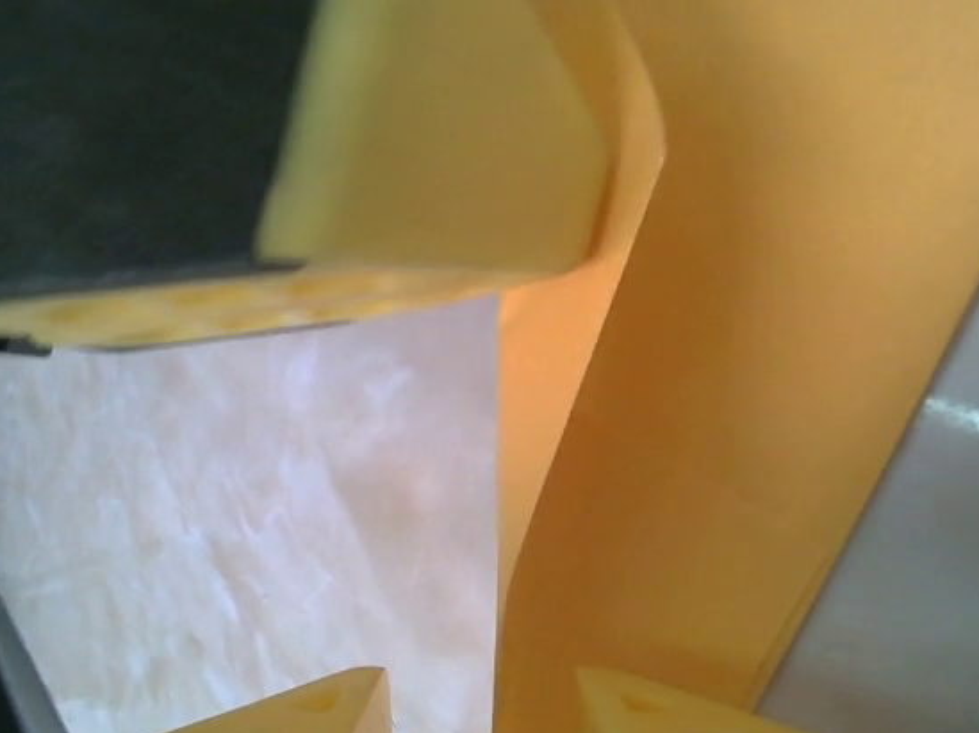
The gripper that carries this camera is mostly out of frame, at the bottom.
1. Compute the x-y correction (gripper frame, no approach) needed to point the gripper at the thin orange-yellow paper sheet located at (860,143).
0.047 m to the right; 0.068 m up
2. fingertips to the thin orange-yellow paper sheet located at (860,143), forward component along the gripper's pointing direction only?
around 0.025 m
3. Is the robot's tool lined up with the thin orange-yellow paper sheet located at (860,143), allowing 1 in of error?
no
